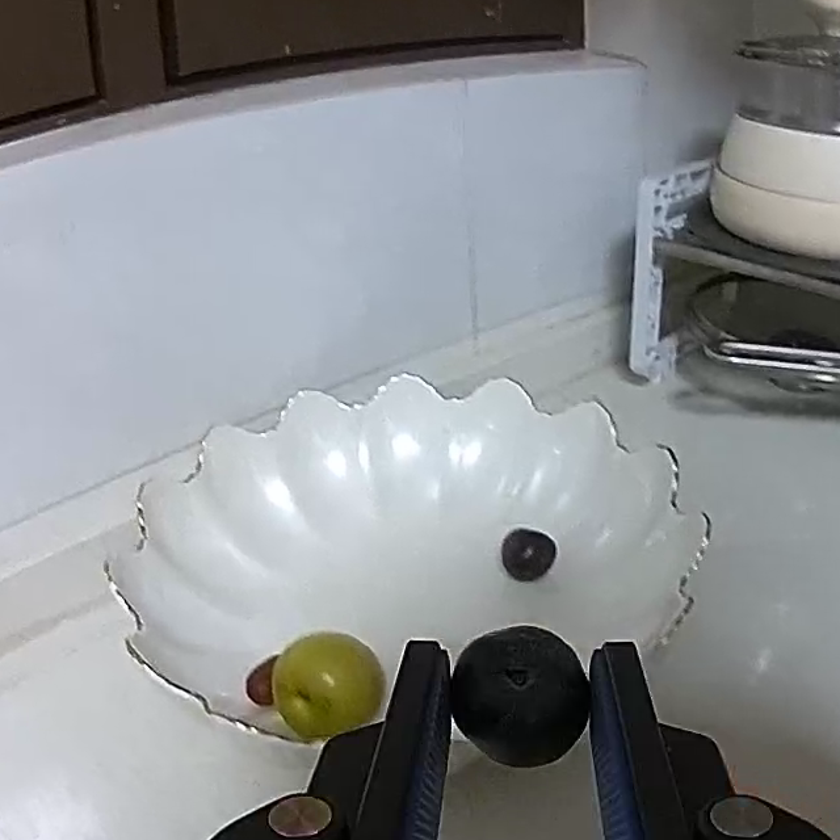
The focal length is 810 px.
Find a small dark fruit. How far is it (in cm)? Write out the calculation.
Position in the image: (516, 696)
Edge pixels: (470, 644), (571, 745)
Apparent size = sqrt((571 - 470)^2 + (745 - 644)^2) = 143 px
Actual size: about 2.2 cm
Distance = focal length * actual size / apparent size = 810 * 2.2 / 143 = 12.5 cm
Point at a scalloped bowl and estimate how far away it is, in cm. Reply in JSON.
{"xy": [370, 519], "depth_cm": 47.3}
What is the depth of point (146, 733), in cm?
34.3
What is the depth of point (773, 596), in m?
0.426
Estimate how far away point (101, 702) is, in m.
0.357
